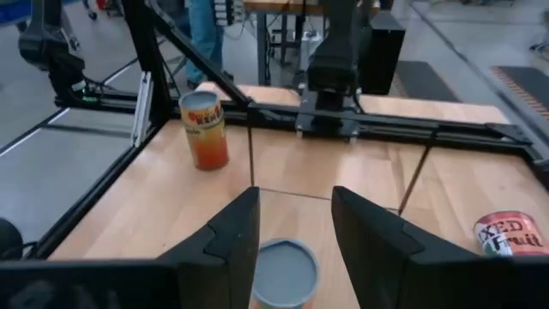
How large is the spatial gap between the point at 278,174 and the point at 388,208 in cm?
18.5

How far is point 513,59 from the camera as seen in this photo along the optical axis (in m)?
3.064

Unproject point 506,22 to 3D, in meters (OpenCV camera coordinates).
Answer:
(3.481, -1.966, 4.113)

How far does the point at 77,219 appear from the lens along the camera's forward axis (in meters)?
0.416

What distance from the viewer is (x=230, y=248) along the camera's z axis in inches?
2.37

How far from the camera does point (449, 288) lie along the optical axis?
48 millimetres

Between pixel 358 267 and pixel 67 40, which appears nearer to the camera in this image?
pixel 358 267

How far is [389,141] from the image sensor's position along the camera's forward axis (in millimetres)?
558

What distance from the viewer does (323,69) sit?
19.27 inches

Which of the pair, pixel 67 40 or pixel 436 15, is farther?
pixel 436 15

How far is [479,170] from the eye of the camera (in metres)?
0.491

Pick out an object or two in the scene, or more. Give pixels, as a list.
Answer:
- can [285, 274]

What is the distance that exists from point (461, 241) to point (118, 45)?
11.623 ft

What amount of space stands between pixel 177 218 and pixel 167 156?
0.515 ft

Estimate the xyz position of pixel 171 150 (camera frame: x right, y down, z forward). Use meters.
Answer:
(-0.199, -0.008, 0.542)

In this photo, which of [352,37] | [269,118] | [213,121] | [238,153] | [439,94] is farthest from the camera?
[439,94]

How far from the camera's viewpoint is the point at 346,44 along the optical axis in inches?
18.71

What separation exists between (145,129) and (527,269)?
0.606 m
